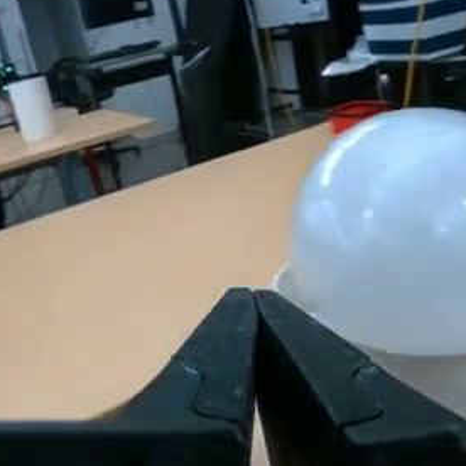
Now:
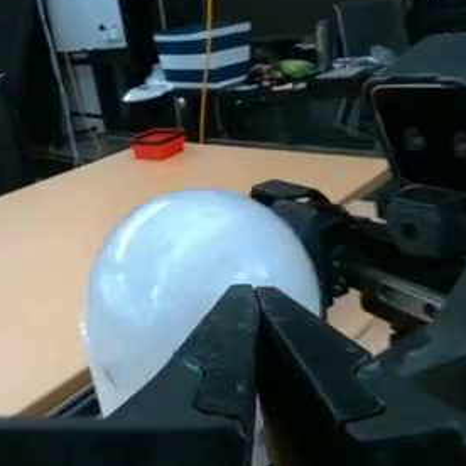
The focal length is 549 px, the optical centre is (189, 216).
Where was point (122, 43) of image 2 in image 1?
[324, 15]
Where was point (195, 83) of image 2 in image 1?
[401, 55]
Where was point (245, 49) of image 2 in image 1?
[464, 16]
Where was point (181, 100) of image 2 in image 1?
[384, 77]
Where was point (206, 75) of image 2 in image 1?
[416, 45]
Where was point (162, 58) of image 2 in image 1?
[367, 29]
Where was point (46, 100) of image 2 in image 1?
[244, 76]
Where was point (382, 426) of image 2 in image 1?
on the gripper
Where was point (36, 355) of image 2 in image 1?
hidden
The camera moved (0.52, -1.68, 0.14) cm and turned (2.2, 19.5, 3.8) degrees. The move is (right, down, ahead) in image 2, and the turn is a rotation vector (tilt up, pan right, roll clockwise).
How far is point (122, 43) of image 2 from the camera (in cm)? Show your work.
Same point in image 1: (324, 15)
Lens distortion: small
With the camera's turn undone = (324, 15) rotated by (-2.2, -19.5, -3.8) degrees = (122, 40)
Disparity in y = 40 - 43 = -3 px, too small to triangulate
Depth by eye ~ 347.1 cm
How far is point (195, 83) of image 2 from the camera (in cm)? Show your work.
Same point in image 1: (401, 55)
Lens distortion: small
With the camera's turn undone = (401, 55) rotated by (-2.2, -19.5, -3.8) degrees = (194, 81)
Disparity in y = 81 - 83 = -2 px, too small to triangulate
Depth by eye ~ 225.1 cm
